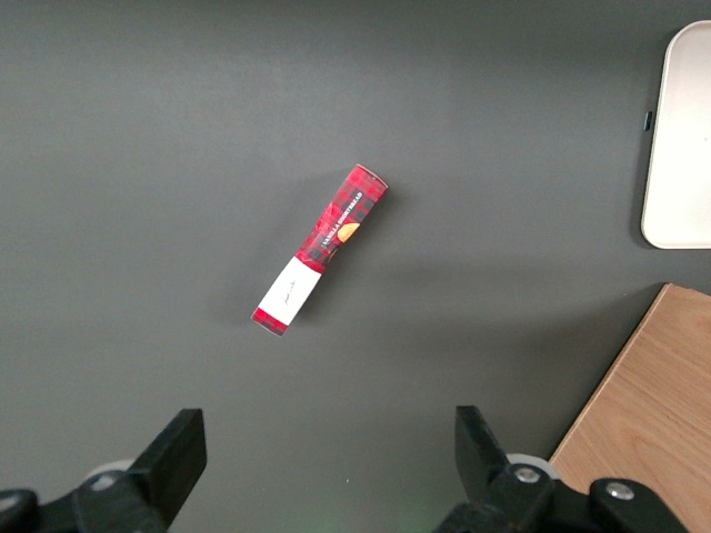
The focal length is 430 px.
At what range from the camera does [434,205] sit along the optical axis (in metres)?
0.544

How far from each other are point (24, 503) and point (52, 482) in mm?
733

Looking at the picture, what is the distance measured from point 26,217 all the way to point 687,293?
838 millimetres

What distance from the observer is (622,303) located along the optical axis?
1.901 feet

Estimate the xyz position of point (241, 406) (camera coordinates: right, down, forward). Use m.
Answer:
(-0.166, 0.191, 0.609)

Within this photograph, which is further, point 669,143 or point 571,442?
point 571,442

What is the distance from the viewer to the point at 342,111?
51.4 centimetres

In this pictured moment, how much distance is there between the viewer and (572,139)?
0.525 m

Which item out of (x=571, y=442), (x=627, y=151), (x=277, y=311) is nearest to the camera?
(x=277, y=311)

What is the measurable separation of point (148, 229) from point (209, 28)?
0.252 meters

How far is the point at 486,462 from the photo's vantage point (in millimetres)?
108

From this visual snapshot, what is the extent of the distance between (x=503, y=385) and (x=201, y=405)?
0.440 m

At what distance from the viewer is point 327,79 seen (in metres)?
0.506

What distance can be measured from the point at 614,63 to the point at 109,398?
0.784m

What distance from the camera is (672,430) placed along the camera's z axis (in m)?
0.474

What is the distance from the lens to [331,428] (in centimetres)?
62.1

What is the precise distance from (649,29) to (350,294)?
1.549 feet

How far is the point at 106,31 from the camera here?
0.491 metres

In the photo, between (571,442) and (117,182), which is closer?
(117,182)

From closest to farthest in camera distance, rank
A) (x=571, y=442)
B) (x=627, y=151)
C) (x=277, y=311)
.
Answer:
(x=277, y=311) → (x=627, y=151) → (x=571, y=442)

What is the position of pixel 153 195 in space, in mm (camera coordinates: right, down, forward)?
(-257, -96, 538)

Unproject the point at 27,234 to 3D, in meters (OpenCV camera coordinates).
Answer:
(-0.423, -0.048, 0.546)

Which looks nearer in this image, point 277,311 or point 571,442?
point 277,311
